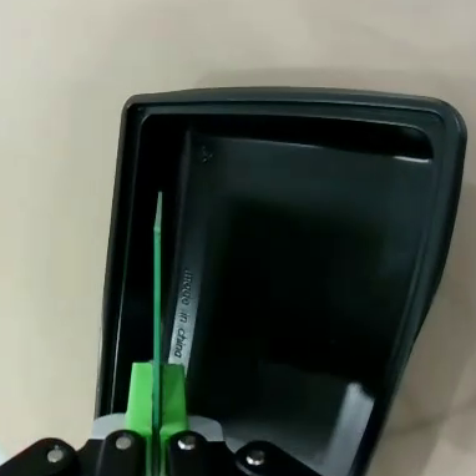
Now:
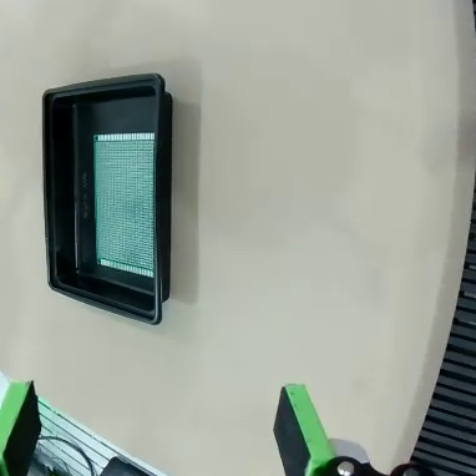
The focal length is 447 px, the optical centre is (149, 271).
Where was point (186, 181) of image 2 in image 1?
[428, 360]
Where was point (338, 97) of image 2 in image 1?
out of view
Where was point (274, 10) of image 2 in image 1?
out of view
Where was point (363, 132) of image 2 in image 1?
out of view
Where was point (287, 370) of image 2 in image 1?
out of view
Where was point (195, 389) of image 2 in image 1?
out of view
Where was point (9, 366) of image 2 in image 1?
out of view
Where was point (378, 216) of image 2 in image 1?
out of view
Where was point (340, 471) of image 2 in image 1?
on the gripper
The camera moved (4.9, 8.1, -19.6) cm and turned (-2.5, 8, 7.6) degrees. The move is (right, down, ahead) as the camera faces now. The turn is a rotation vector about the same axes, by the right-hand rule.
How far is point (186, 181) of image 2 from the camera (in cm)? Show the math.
In image 1: (428, 360)
Lens distortion: too large to triangulate
Estimated depth: about 33.5 cm
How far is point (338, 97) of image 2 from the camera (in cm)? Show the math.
In image 1: out of view, so can't triangulate
Estimated depth: about 24.3 cm
